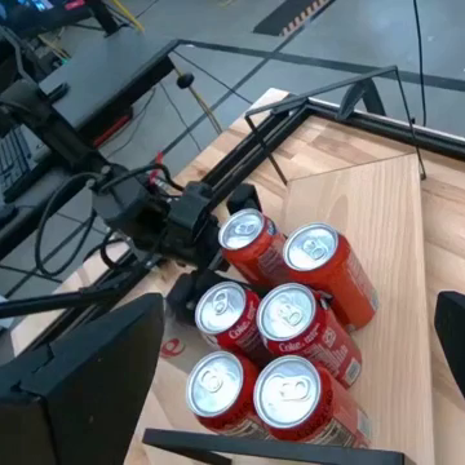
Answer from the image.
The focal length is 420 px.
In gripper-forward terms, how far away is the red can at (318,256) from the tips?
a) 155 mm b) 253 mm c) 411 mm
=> b)
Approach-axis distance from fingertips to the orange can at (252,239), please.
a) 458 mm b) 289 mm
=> b)
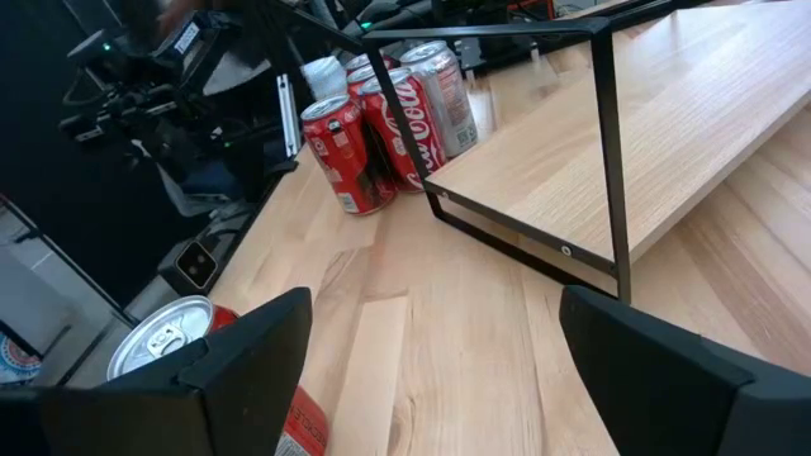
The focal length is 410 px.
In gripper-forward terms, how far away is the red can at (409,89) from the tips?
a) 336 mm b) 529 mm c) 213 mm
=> a)
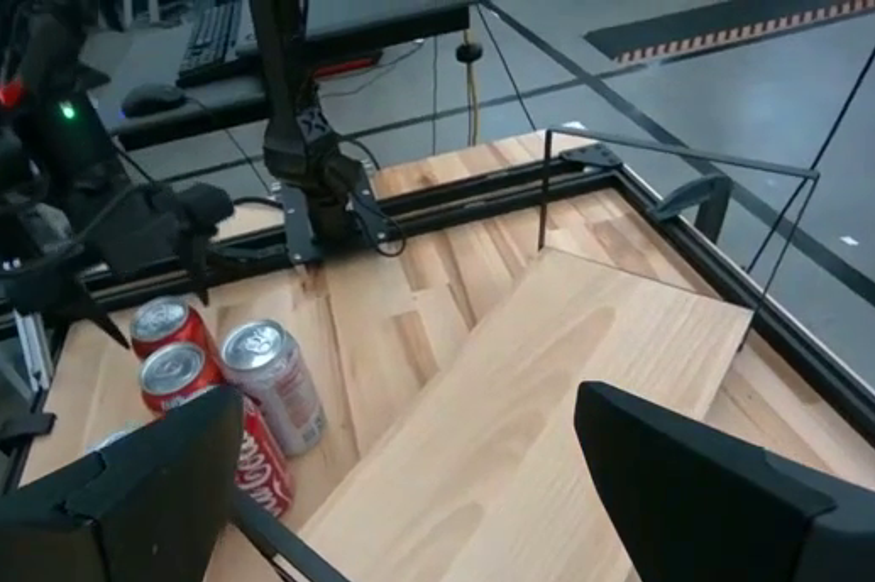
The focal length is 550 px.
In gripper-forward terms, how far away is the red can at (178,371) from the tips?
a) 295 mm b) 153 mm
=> a)
